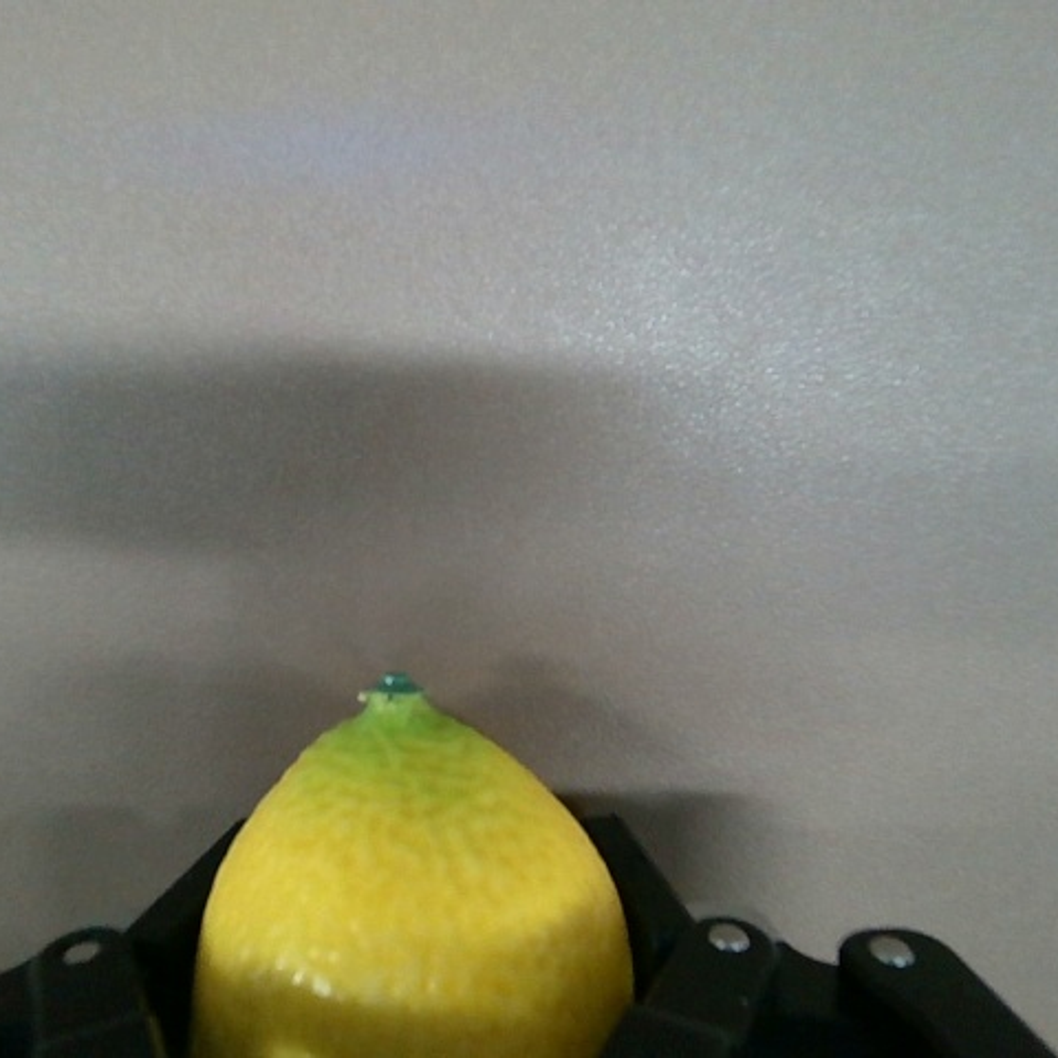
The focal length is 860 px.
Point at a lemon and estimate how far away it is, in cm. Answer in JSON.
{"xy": [411, 904], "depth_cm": 9.6}
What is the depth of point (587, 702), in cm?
14.7
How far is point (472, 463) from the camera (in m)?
0.141
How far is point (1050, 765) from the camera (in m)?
0.147
